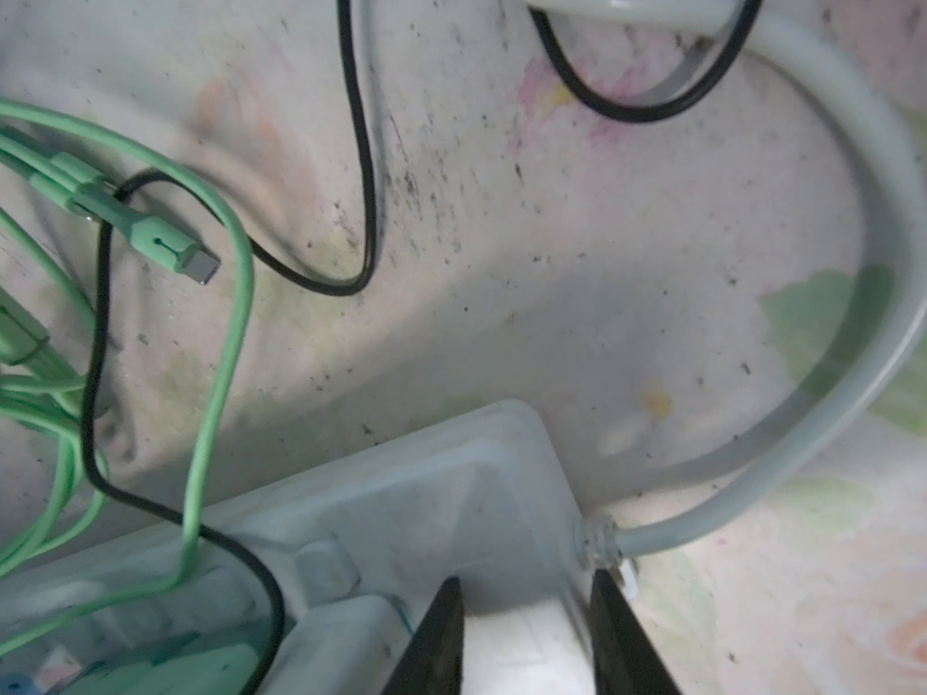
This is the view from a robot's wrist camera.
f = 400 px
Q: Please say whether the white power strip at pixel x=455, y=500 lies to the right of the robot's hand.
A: no
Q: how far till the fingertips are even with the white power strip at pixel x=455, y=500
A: 0.5cm
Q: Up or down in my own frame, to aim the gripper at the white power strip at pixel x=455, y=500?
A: up
